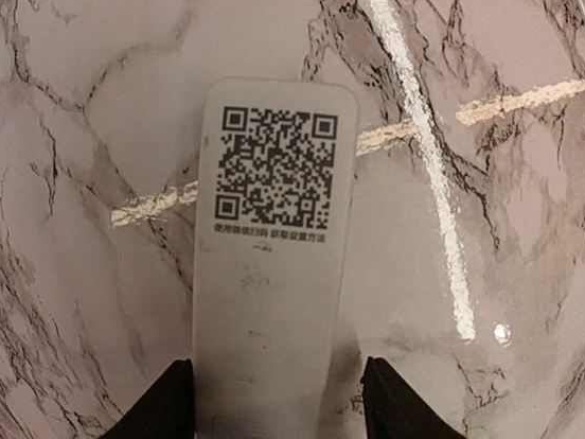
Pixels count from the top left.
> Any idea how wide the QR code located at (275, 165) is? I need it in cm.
approx. 2.5 cm
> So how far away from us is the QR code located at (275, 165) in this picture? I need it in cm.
approx. 7.7 cm
